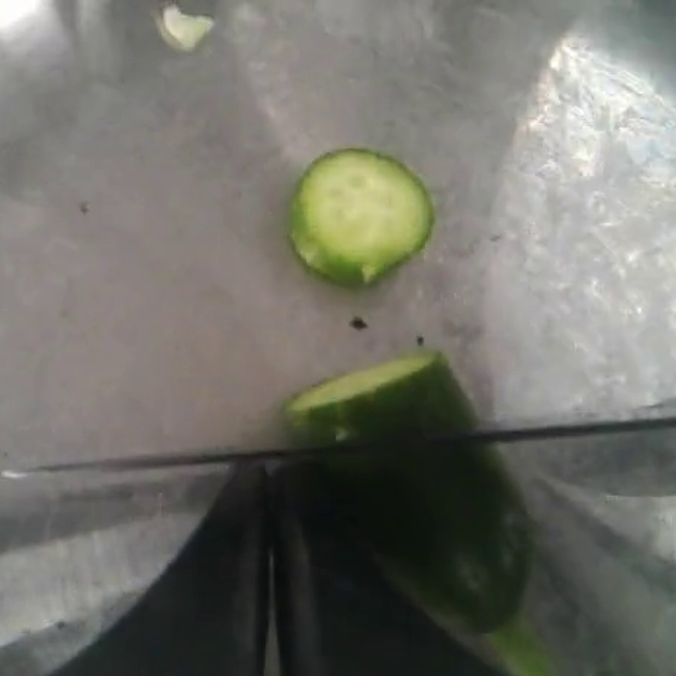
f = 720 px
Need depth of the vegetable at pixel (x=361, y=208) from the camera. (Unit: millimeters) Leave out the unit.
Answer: 141
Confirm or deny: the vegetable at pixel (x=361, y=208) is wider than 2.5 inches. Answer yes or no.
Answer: No.
